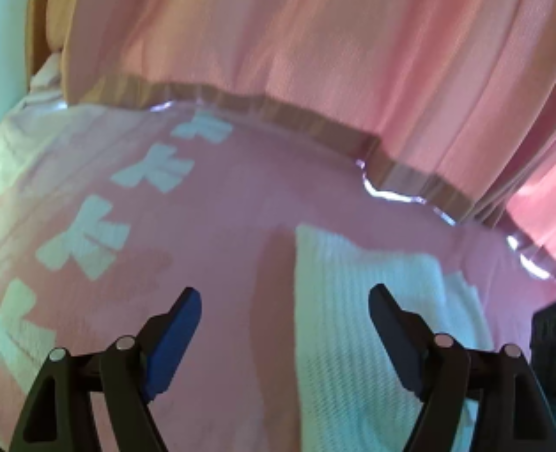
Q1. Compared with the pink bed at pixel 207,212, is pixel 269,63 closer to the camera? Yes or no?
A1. No.

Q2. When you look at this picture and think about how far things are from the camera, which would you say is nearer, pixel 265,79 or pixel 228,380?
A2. Pixel 228,380.

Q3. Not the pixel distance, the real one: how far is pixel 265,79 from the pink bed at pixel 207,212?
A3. Around 0.259 m.

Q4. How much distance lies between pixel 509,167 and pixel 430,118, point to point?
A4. Around 0.249 m.

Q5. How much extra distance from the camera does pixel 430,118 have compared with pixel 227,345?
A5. Around 0.121 m.

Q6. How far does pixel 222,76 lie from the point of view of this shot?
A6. Around 0.402 m.

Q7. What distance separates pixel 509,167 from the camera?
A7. Around 0.392 m.

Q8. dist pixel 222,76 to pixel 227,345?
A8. Around 0.411 m.

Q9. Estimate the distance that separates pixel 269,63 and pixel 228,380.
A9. Around 0.450 m.

